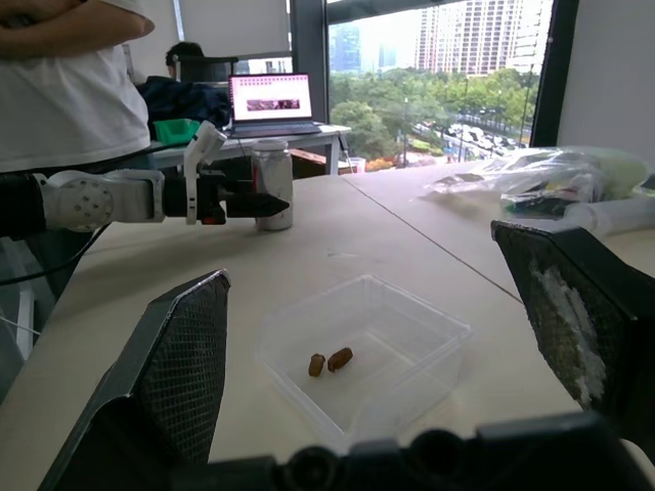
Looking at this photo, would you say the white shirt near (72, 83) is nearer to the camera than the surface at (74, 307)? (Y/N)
N

